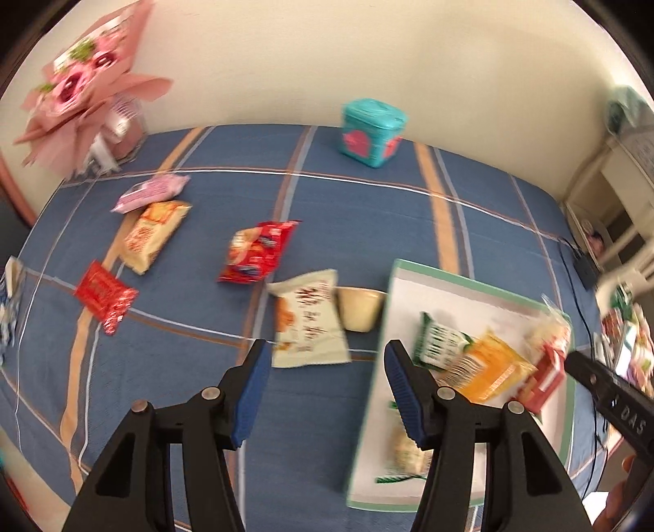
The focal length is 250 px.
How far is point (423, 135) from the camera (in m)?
0.41
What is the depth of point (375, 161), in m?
0.34
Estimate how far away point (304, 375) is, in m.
0.21
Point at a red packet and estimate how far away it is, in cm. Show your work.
Pixel: (255, 248)
Edges: (232, 237), (279, 261)
Size in the image = √((279 - 232)² + (261 - 237)²) = 53 px
Real size ≈ 4.8 cm
Depth = focal length × real size / size in the image = 250 × 4.8 / 53 = 22.6 cm
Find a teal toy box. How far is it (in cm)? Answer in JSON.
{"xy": [373, 124], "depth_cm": 28.2}
